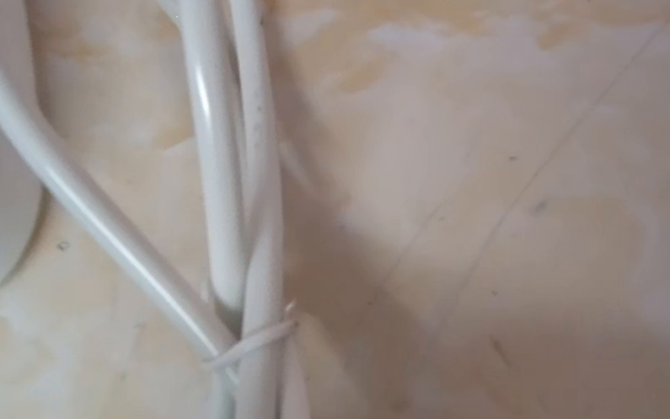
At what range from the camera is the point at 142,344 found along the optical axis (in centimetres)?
11.3

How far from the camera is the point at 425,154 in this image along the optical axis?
11.3 cm

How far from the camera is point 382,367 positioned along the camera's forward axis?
0.10 meters

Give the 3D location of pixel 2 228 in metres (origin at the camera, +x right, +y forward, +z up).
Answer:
(-0.065, 0.110, -0.004)

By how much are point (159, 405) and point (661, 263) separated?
0.10 meters

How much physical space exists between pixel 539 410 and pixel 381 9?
80mm

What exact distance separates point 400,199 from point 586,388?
4.6 centimetres

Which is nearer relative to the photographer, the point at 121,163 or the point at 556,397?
the point at 556,397

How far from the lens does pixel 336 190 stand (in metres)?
0.11

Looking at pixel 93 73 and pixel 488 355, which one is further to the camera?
pixel 93 73

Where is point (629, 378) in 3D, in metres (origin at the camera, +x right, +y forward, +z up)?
(0.052, 0.098, -0.028)

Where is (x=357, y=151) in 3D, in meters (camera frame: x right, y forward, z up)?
(0.005, 0.115, 0.011)

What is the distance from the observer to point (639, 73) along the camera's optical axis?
0.360ft

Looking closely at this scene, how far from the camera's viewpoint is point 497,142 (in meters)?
0.11

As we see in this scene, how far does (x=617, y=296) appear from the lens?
0.10 metres

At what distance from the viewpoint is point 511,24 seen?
0.12 m

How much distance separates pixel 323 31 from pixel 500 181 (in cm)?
4.7

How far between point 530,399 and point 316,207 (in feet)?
0.17

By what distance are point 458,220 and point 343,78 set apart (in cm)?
3.6

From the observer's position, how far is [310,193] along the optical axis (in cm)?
11.5
